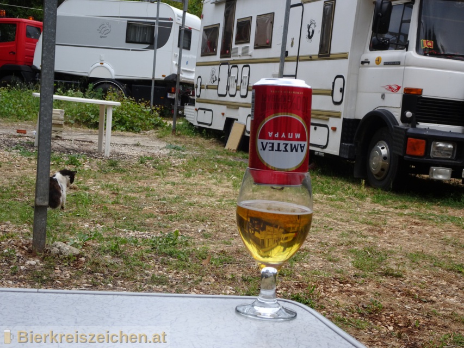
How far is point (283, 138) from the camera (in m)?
1.028
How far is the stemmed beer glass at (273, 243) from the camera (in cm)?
108.8
